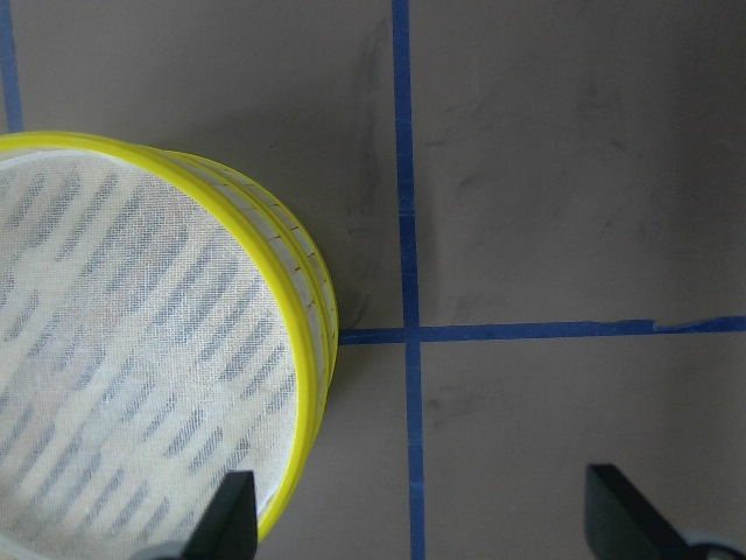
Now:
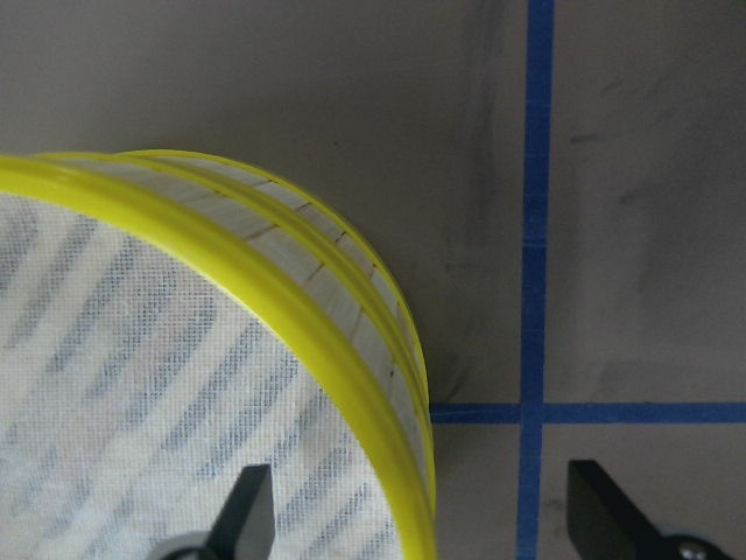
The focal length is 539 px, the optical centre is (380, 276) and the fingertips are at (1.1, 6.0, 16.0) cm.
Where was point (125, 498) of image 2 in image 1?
[128, 357]
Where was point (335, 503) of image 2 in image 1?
[262, 355]
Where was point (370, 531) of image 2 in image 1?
[284, 374]
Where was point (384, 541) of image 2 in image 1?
[293, 381]
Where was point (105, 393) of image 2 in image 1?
[118, 287]
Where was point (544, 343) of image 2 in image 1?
[418, 283]
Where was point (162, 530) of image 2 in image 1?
[152, 377]
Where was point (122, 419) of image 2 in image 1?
[129, 303]
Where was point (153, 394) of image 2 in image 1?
[148, 287]
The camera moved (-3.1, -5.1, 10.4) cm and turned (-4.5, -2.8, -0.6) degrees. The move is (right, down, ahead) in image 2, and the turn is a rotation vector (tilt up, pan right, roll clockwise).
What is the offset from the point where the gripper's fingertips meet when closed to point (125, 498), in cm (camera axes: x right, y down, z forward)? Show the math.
Match in image 1: (128, 357)
Lens distortion: small
Without the rotation = (128, 357) rotated by (4.5, 2.8, 0.6) degrees = (161, 310)
Disparity in y = 310 - 498 = -188 px
Pixels from centre = 310 - 276 = 34 px
Depth = (focal length × move down - pixels from centre × move ahead) / disparity = (539 × (-5.1) - 34 × 10.4) / (-188) = (-2748.9 - 353.6) / (-188) = -3102.5 / (-188) = 16.5 cm
Right of the camera = (x - centre x) × depth / focal length = (125 - 380) × 16.5 / 539 = -7.8 cm
Down from the camera = (y - centre y) × depth / focal length = (498 - 276) × 16.5 / 539 = 6.8 cm
Offset = (right, down, depth) - fingertips = (-7.8, 6.8, 16.5) - (1.1, 6.0, 16.0) = (-8.9, 0.8, 0.5) cm
Would closing now pinch that exact spot? no
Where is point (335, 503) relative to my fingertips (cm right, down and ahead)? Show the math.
Match in image 1: (262, 355)
Lens distortion: small
Without the rotation = (262, 355) rotated by (4.5, 2.8, 0.6) degrees = (290, 311)
Disparity in y = 311 - 503 = -192 px
Pixels from centre = 311 - 276 = 35 px
Depth = (focal length × move down - pixels from centre × move ahead) / disparity = (539 × (-5.1) - 35 × 10.4) / (-192) = (-2748.9 - 364) / (-192) = -3112.9 / (-192) = 16.2 cm
Right of the camera = (x - centre x) × depth / focal length = (335 - 380) × 16.2 / 539 = -1.4 cm
Down from the camera = (y - centre y) × depth / focal length = (503 - 276) × 16.2 / 539 = 6.8 cm
Offset = (right, down, depth) - fingertips = (-1.4, 6.8, 16.2) - (1.1, 6.0, 16.0) = (-2.5, 0.8, 0.2) cm
Would closing now pinch that exact spot? maybe
